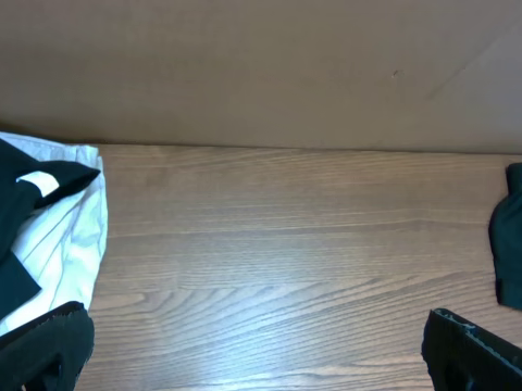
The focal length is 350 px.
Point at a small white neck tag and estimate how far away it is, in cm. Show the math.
Position in the image: (40, 181)
Edges: (30, 174), (54, 190)
Span in pixels = sqrt((54 - 30)^2 + (190 - 174)^2) = 29 px
Real span ≈ 3.0 cm
Distance = focal length * real span / span in pixels = 350 * 3.0 / 29 = 36.2 cm
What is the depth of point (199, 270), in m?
0.53
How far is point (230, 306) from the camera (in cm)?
51.0
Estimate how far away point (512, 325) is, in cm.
59.3
